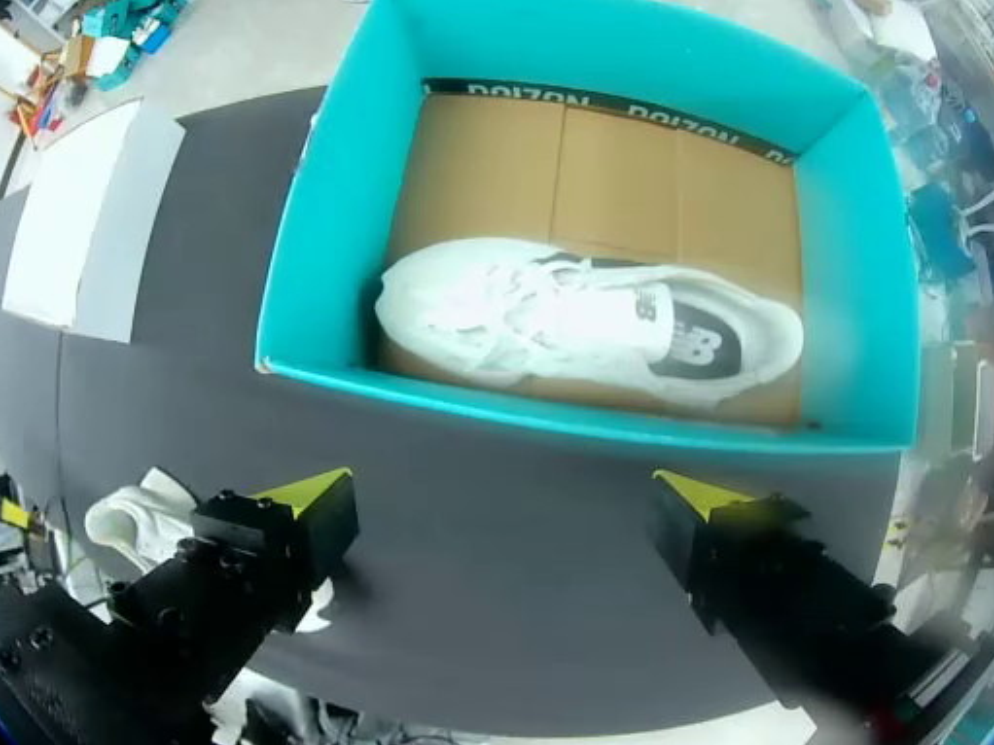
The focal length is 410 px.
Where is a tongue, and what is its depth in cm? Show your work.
Position in the image: (631, 316)
Edge pixels: (543, 322), (674, 322)
Apparent span = 674 - 543 = 131 px
Actual span ≈ 7.5 cm
Depth = focal length · actual span / apparent span = 410 · 7.5 / 131 = 23.5 cm
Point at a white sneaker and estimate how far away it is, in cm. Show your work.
Position in the image: (497, 310)
Edge pixels: (584, 378), (595, 260)
Apparent span = √((595 - 584)² + (378 - 260)²) = 119 px
Actual span ≈ 7.2 cm
Depth = focal length · actual span / apparent span = 410 · 7.2 / 119 = 24.8 cm
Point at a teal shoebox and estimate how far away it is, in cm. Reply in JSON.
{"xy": [428, 34], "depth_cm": 27.2}
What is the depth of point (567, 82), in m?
0.32
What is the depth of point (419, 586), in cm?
31.0
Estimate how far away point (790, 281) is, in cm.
32.9
